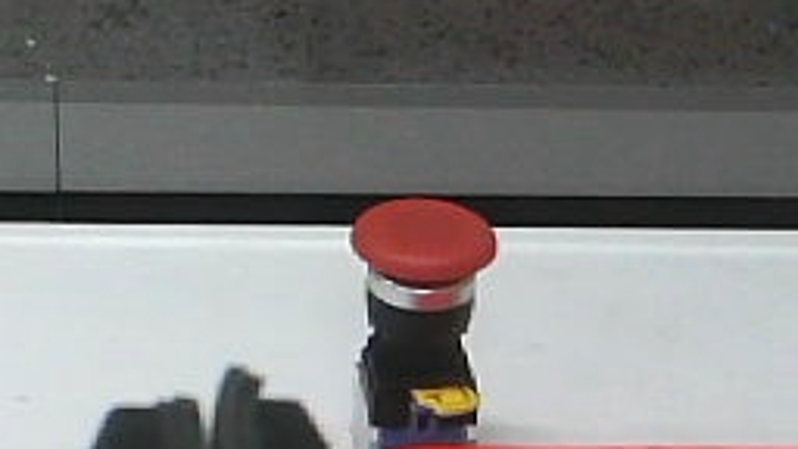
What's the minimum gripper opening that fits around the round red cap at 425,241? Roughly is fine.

About 0.04 m

